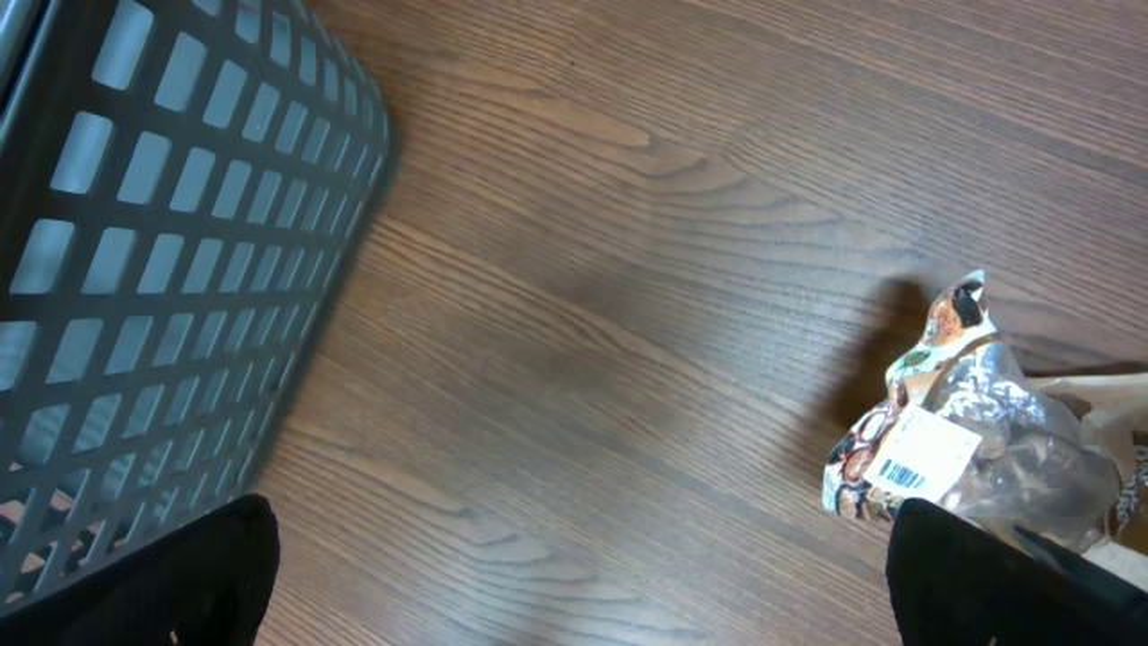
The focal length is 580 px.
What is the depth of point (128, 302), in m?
0.241
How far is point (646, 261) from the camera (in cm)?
38.6
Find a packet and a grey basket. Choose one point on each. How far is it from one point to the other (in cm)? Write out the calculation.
Packet: pixel (971, 442), depth ≈ 30.5 cm
Grey basket: pixel (201, 142), depth ≈ 23.6 cm
Gap across the image ≈ 38.7 cm
Depth gap = 30.5 - 23.6 = 6.9 cm
Total distance = √(gap across the image² + depth gap²) = √(38.7² + 6.9²) = 39.3 cm
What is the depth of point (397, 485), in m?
0.419
